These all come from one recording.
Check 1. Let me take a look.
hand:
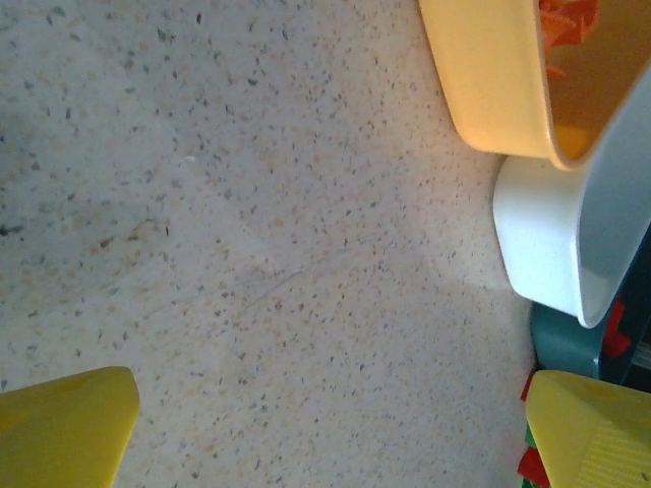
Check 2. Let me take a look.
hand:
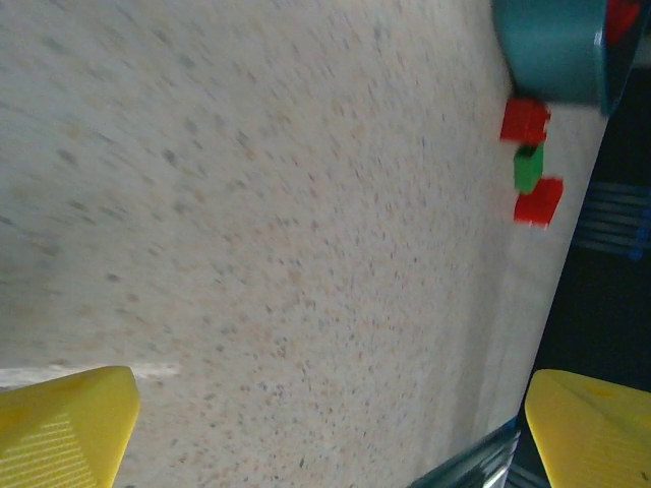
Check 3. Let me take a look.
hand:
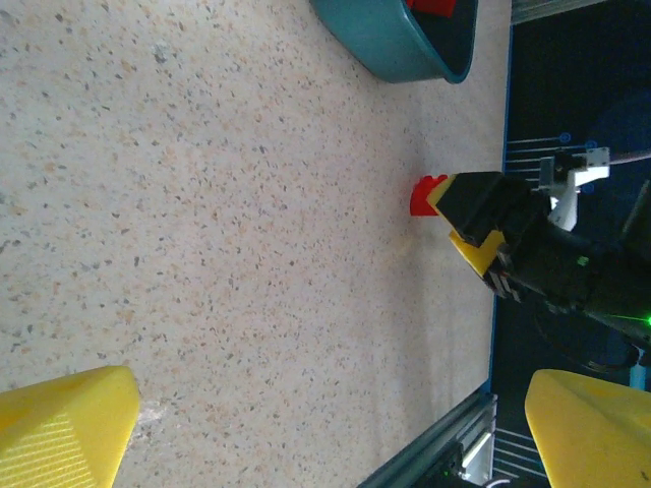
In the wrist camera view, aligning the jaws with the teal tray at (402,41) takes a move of 4.5 cm to the right and 7.3 cm up.
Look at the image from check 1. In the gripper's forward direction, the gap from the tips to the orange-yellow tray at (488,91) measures 15.1 cm.
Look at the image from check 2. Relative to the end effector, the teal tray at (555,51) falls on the right.
